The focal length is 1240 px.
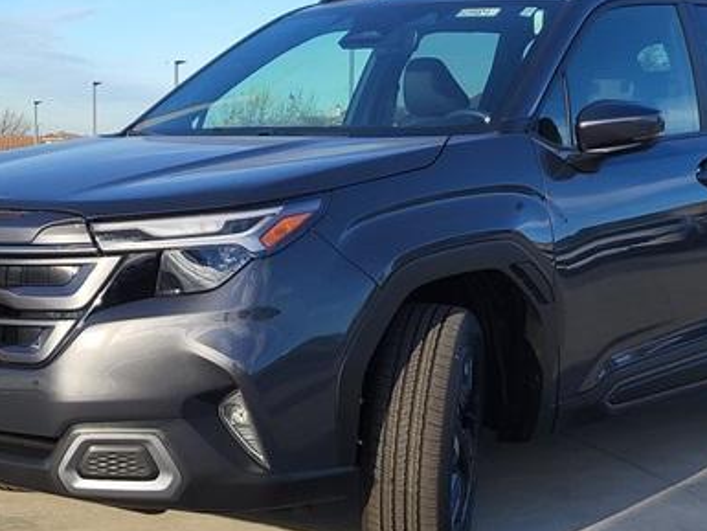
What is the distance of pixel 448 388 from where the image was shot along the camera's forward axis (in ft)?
11.5

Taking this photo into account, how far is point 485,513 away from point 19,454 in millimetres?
1726

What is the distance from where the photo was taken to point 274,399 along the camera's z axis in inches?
124

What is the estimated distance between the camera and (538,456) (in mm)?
5041

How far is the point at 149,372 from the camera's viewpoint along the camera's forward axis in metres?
3.10

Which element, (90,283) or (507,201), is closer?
(90,283)

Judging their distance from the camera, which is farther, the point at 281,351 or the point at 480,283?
the point at 480,283

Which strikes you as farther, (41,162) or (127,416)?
(41,162)

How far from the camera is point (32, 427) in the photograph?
319 centimetres

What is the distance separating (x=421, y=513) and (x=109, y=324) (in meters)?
1.05

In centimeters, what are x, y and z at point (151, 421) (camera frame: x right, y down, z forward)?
(-51, 39, 312)

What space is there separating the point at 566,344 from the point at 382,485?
85 centimetres

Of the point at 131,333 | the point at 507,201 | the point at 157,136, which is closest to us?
the point at 131,333

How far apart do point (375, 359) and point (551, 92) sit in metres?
1.19

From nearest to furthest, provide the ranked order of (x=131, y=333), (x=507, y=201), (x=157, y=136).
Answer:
(x=131, y=333), (x=507, y=201), (x=157, y=136)

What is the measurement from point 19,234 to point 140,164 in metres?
0.54

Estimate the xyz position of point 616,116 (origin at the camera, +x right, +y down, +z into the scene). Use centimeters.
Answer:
(84, -48, 394)

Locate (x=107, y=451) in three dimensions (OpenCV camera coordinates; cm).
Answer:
(-62, 47, 316)

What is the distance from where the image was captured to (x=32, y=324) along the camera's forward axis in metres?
3.18

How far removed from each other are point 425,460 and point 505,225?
76cm

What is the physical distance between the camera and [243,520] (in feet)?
13.9

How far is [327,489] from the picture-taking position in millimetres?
3324

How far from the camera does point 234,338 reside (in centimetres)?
310
